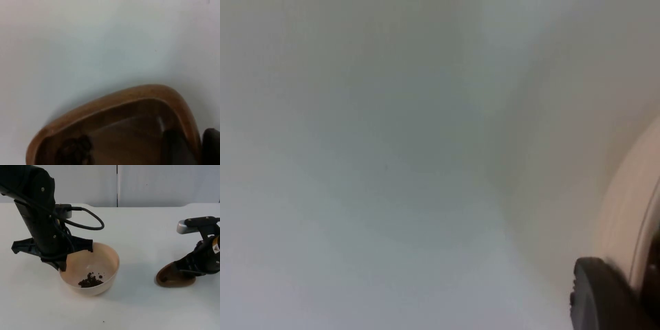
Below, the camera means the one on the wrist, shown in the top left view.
<question>Camera distance of the surface at <26, 99>?
(a) 0.03 m
(b) 0.14 m
(c) 0.09 m
(d) 0.05 m</question>
<answer>b</answer>
<question>Camera distance of the surface at <75, 30>?
(a) 0.15 m
(b) 0.21 m</question>
<answer>a</answer>
<question>Camera distance of the surface at <100, 35>?
(a) 0.15 m
(b) 0.10 m</question>
<answer>a</answer>
